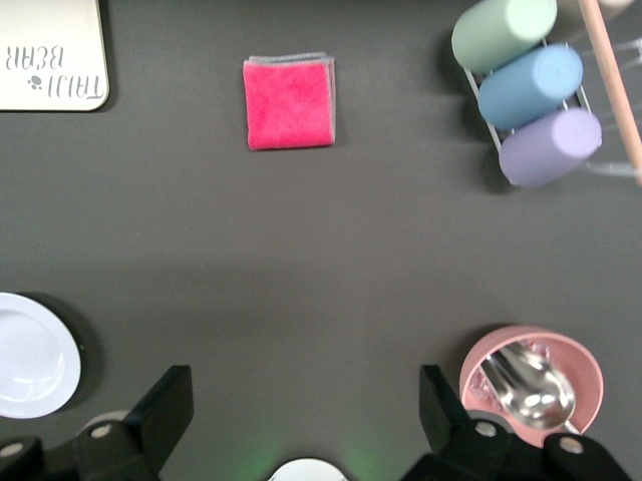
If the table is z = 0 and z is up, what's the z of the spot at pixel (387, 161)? 0 millimeters.
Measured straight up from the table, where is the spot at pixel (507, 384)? 59 millimeters.
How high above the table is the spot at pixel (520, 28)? 153 millimeters.
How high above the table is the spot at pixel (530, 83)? 143 millimeters.
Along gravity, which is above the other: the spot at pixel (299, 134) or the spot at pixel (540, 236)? The spot at pixel (299, 134).
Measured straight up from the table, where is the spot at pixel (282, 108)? 23 millimeters.
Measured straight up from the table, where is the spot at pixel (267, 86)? 24 millimeters.
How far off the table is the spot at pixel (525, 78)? 138 millimeters.
